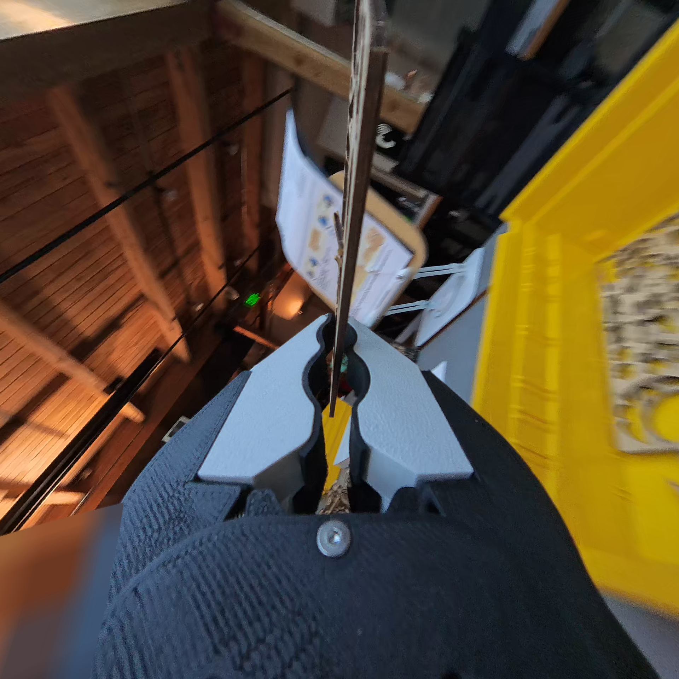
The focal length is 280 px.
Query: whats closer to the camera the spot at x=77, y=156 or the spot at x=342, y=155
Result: the spot at x=77, y=156
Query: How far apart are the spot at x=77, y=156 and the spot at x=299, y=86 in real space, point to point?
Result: 3.09 m
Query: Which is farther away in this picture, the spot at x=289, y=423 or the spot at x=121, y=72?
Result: the spot at x=121, y=72
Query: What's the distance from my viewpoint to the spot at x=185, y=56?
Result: 2.57 m
